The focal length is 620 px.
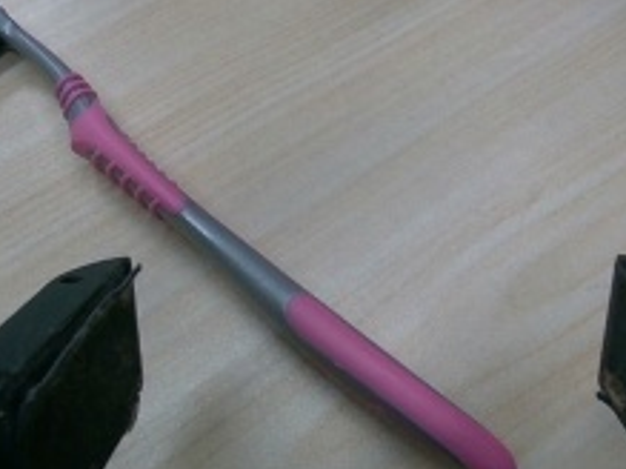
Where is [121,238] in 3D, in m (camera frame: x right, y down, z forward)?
(-0.043, 0.001, 0.139)

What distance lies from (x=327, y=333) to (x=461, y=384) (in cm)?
2.8

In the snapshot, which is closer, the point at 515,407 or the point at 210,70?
the point at 515,407

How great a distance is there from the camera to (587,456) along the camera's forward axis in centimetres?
11.3

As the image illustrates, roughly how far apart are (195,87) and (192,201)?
0.120ft

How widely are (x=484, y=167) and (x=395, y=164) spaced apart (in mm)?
20

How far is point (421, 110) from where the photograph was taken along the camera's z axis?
0.15 metres

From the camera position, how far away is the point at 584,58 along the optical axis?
6.03 inches

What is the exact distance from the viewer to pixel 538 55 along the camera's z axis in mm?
154

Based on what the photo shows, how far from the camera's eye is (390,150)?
0.14m

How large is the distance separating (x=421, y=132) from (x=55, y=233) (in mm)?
87

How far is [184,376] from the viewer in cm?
12.4

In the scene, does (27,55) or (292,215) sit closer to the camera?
(292,215)

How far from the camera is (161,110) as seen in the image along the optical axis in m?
0.15

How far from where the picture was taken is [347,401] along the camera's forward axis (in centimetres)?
12.0

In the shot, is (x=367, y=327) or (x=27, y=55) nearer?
(x=367, y=327)

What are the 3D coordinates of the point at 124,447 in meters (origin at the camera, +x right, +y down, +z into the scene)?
(-0.036, 0.041, 0.119)

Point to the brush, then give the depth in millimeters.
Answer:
(210, 235), 130 millimeters
